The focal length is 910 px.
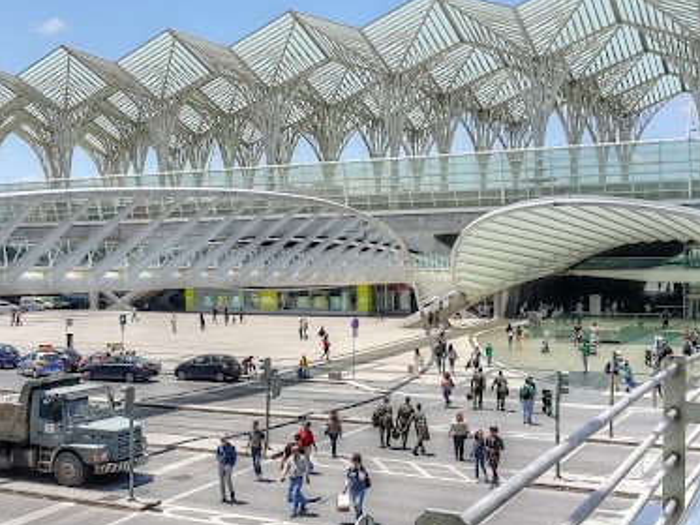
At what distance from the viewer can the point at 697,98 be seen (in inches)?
2752

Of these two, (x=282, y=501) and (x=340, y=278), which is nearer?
(x=282, y=501)

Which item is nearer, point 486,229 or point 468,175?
point 486,229

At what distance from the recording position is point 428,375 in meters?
37.7

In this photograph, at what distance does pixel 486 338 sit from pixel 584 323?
6.41 m

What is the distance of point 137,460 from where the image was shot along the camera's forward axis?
1993cm

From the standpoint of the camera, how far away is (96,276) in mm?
28761

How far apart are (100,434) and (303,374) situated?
17855mm

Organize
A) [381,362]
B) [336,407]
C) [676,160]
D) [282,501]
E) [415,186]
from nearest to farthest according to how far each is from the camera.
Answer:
1. [282,501]
2. [336,407]
3. [381,362]
4. [676,160]
5. [415,186]

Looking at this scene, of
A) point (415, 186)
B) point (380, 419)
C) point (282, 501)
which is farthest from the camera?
point (415, 186)

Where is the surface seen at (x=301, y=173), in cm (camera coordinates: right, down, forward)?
(-339, -615, 6316)

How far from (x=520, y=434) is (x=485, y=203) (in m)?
37.4

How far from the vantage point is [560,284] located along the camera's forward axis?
237 feet

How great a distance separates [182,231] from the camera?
2972 cm

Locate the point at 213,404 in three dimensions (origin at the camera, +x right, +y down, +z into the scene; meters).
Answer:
(-4.62, 4.79, 30.54)

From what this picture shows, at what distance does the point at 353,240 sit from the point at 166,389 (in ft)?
47.1

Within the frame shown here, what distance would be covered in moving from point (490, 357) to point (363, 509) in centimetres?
2335

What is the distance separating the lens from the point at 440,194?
208 ft

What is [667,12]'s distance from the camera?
220 ft

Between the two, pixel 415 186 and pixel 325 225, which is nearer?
pixel 325 225

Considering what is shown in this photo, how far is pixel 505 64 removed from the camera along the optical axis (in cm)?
7499

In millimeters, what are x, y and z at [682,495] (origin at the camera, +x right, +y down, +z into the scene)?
(1206, 853, 3445)

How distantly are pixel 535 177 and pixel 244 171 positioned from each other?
20.3m
